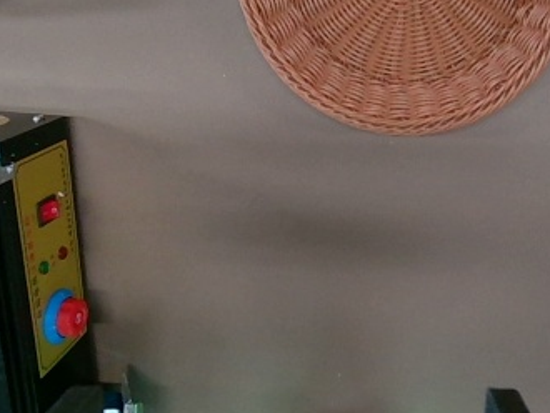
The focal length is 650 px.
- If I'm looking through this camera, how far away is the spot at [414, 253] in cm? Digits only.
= 66.8
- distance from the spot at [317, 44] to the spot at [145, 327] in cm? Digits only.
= 39.2
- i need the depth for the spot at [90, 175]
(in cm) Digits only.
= 72.7
